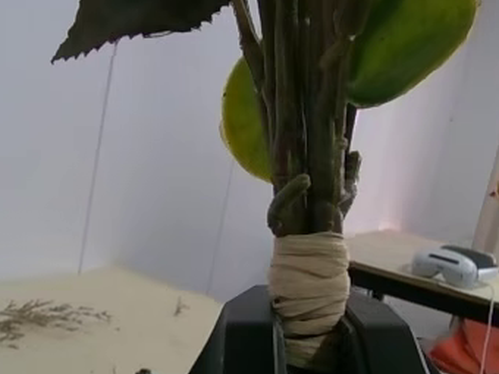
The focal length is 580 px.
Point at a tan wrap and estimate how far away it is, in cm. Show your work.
Pixel: (308, 291)
Edge pixels: (306, 235), (312, 360)
Size in pixels = √((312 − 306)² + (360 − 235)²) = 125 px
Physical size ≈ 1.8 cm
Depth = focal length × physical size ÷ size in pixels = 580 × 1.8 ÷ 125 = 8.4 cm
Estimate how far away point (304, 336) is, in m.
0.08
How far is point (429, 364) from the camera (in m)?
0.07
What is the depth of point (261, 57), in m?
0.09
